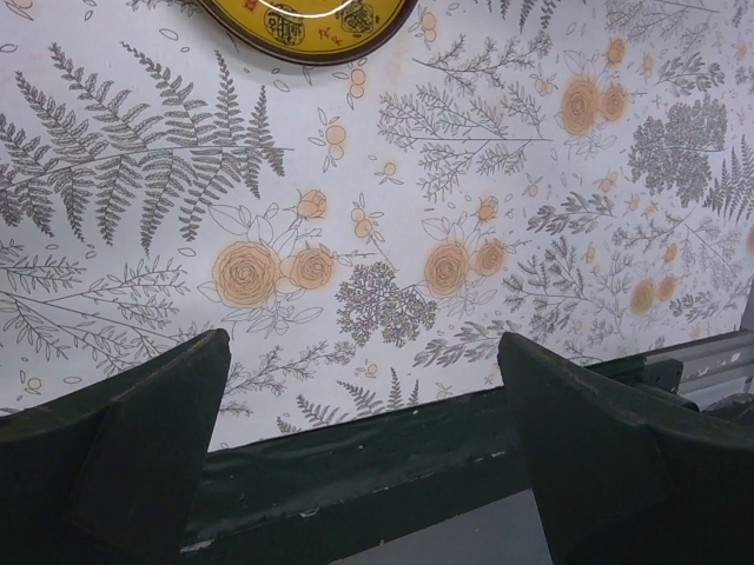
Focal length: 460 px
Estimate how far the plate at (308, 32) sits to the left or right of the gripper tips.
Around 0.032 m left.

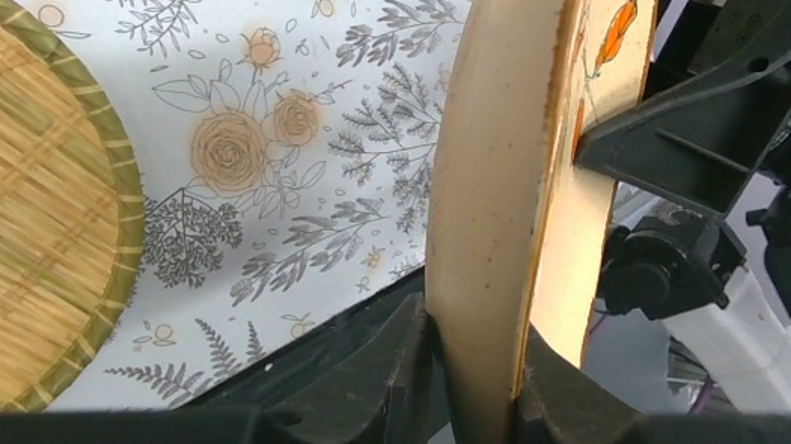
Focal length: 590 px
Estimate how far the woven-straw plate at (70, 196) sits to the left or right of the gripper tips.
Around 0.153 m left.

